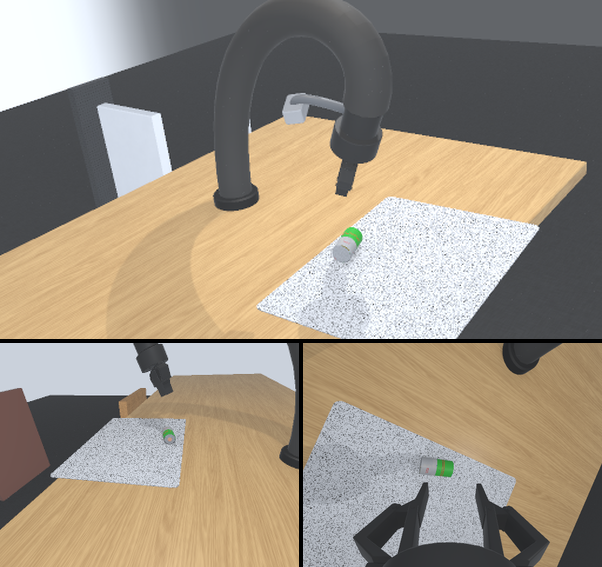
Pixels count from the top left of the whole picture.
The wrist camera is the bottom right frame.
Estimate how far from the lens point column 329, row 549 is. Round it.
The camera is 22 centimetres from point column 329, row 549.

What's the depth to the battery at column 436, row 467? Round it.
23 centimetres or so.

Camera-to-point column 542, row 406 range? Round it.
Roughly 33 centimetres.

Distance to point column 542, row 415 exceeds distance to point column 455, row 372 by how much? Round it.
8 centimetres.

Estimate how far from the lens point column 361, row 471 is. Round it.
Depth: 22 centimetres.

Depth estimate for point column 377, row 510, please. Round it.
I'd estimate 23 centimetres.

